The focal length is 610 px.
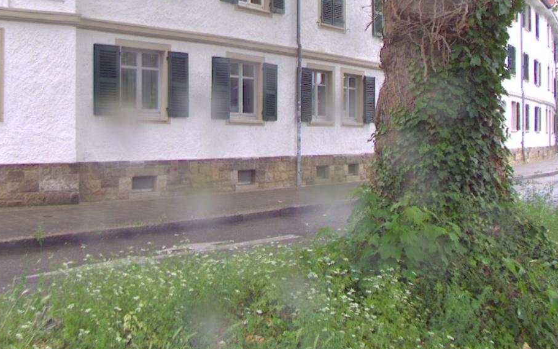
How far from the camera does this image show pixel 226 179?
15.7 metres

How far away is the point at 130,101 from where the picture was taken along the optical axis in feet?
46.5

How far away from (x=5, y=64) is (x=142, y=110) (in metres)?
3.39

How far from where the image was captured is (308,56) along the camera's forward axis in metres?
18.3

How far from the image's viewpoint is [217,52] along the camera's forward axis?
1528 centimetres

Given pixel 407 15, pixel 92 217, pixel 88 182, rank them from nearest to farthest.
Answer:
1. pixel 407 15
2. pixel 92 217
3. pixel 88 182

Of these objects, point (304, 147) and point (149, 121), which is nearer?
point (149, 121)

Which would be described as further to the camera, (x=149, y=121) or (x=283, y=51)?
(x=283, y=51)

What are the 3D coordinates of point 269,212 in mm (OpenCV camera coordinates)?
(-212, 741, 12724)

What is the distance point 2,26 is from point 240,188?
7.22 meters

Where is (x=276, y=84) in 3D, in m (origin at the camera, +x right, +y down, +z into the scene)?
(-0.08, -2.42, 17.03)

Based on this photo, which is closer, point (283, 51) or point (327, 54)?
point (283, 51)

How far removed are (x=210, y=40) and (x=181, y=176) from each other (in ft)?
11.0

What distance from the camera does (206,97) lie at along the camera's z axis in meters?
15.1

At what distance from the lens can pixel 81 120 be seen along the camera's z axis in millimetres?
12680

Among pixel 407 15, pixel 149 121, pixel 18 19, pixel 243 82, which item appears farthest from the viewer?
pixel 243 82

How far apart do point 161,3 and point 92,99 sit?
2.88 meters

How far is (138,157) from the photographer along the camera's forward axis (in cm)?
1370

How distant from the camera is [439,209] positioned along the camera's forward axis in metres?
4.68

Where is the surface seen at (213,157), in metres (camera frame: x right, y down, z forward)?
(-1.66, -0.40, 15.25)

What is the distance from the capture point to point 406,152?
507cm

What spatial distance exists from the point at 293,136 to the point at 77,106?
279 inches

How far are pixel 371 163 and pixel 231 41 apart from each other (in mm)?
11014
